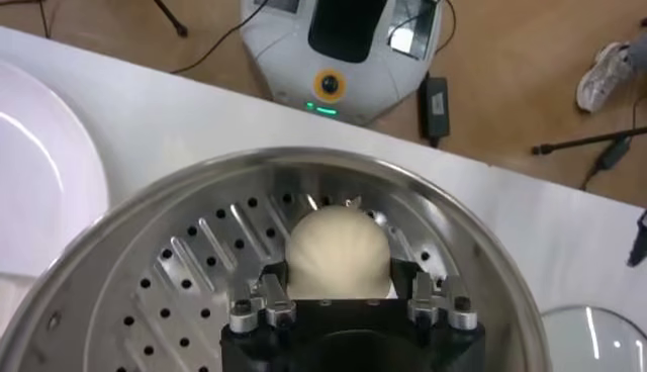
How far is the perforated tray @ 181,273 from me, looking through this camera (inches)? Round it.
9
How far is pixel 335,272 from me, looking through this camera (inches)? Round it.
8
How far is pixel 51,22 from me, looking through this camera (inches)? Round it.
42
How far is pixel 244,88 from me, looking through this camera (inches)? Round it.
46
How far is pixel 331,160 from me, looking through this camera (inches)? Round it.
7
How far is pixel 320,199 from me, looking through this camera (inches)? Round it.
10
